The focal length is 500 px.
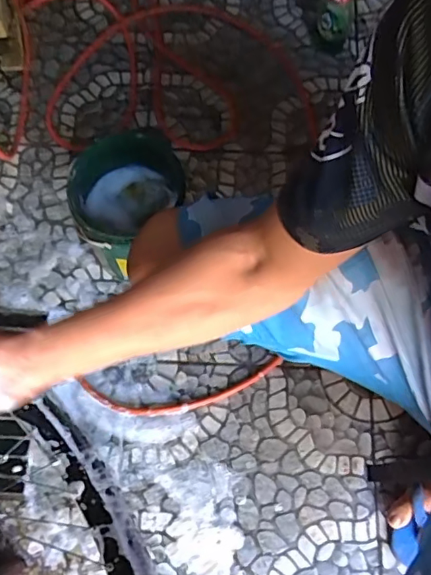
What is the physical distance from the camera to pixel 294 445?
0.786 meters

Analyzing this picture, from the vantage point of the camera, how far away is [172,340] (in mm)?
462

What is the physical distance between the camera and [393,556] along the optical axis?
732mm

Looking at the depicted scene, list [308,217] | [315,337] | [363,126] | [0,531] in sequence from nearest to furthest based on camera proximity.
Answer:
[363,126]
[308,217]
[315,337]
[0,531]

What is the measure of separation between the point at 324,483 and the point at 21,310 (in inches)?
22.52

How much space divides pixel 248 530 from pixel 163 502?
0.444ft

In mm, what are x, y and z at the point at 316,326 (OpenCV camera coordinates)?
(109, 43, 551)

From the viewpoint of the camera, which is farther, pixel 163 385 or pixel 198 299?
pixel 163 385

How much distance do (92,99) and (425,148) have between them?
2.764 feet

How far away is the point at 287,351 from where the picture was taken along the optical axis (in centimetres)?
58.5

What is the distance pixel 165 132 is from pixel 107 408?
50.8 cm

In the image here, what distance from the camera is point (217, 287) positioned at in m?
0.449

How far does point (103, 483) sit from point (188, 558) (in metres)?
0.170

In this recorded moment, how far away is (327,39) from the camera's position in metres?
0.982

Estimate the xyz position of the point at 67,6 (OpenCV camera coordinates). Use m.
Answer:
(-0.299, -0.563, 1.046)

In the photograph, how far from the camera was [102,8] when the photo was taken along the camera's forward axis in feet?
3.424

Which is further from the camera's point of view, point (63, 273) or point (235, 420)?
point (63, 273)

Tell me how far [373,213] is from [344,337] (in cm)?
24.1

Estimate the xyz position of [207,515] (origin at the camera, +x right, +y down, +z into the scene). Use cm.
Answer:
(-1.3, 34.8, 74.6)

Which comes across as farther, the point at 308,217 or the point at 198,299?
the point at 198,299

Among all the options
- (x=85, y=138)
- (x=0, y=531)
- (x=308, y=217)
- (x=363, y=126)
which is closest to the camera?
(x=363, y=126)

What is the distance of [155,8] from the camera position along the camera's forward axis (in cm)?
101.5

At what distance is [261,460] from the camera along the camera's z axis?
777mm
